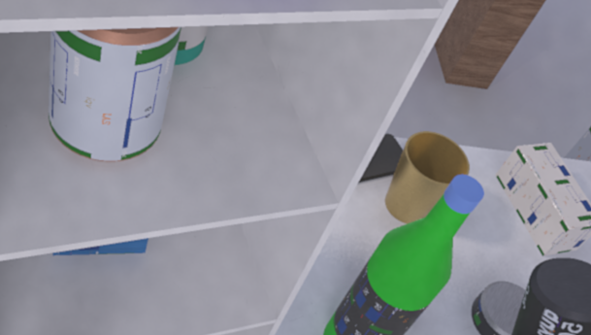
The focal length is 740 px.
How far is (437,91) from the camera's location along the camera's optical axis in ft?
8.625

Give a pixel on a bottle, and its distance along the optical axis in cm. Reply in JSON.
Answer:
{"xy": [399, 282], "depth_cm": 69.8}

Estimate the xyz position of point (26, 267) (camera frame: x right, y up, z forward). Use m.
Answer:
(-0.223, -0.083, 0.612)

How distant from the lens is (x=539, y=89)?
2803mm

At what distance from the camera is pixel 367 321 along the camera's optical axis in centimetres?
75.9

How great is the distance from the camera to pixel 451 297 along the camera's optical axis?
0.941m

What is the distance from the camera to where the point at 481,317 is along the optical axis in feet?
2.961

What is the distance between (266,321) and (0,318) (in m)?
0.216

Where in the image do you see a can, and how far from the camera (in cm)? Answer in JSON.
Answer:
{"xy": [562, 330], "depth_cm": 53.8}

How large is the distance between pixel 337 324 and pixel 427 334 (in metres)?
0.146

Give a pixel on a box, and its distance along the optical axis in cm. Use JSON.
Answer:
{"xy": [547, 199], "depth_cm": 101.0}

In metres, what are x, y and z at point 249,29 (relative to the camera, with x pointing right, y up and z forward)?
(-0.037, 0.113, 0.608)

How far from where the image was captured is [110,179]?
47.7cm

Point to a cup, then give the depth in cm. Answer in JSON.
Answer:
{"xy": [433, 163], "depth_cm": 99.8}

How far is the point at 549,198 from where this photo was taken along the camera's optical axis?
100.6 centimetres

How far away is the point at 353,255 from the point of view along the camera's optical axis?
0.940 metres
